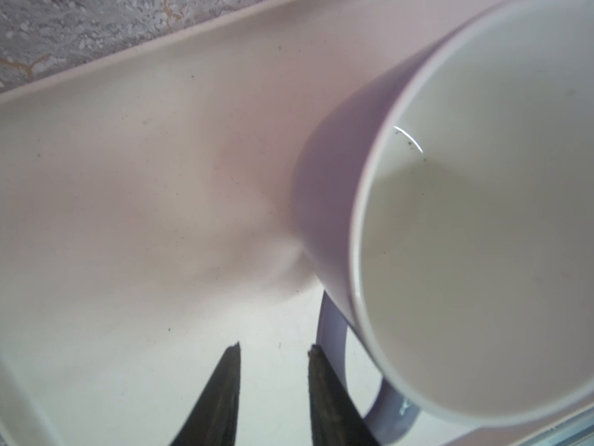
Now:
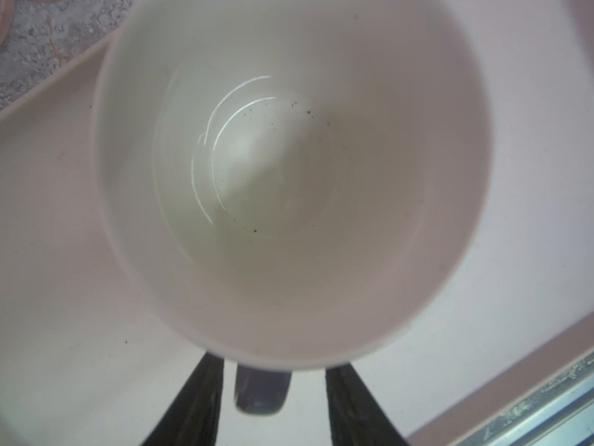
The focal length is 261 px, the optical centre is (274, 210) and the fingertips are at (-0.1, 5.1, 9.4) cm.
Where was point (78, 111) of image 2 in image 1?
[178, 78]
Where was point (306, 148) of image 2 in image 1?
[401, 179]
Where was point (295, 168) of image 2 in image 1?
[385, 195]
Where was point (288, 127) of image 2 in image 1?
[391, 159]
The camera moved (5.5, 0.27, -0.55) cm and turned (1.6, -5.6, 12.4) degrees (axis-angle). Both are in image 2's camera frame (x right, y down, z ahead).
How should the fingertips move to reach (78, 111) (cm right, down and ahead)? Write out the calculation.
Same point in image 1: (178, 78)
Lens distortion: small
With the camera's turn undone = (178, 78) rotated by (-1.6, 5.6, -12.4) degrees = (183, 111)
Shift in x = 183 - 78 = 105 px
Pixels from centre = 183 - 274 = -91 px
Depth = (focal length * move right - pixels from centre * move ahead) / shift = (261 * 5.5 - (-91) * (-0.55)) / 105 = (1435.5 - 50.05) / 105 = 1385.45 / 105 = 13.2 cm
Right of the camera ~ -9.9 cm
Down from the camera ~ -4.7 cm
Offset = (right, down, depth) - fingertips = (-9.9, -4.7, 13.2) - (-0.1, 5.1, 9.4) = (-9.8, -9.8, 3.8) cm
Between the fingers? no
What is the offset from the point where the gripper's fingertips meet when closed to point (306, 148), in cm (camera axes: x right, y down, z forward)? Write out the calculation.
Same point in image 1: (401, 179)
Lens distortion: small
With the camera's turn undone = (401, 179) rotated by (-1.6, 5.6, -12.4) degrees = (424, 154)
Shift in x = 424 - 306 = 118 px
Pixels from centre = 424 - 274 = 150 px
Depth = (focal length * move right - pixels from centre * move ahead) / shift = (261 * 5.5 - 150 * (-0.55)) / 118 = (1435.5 - (-82.5)) / 118 = 1518 / 118 = 12.9 cm
Right of the camera ~ 1.6 cm
Down from the camera ~ -2.9 cm
Offset = (right, down, depth) - fingertips = (1.6, -2.9, 12.9) - (-0.1, 5.1, 9.4) = (1.7, -8.0, 3.5) cm
Between the fingers? no
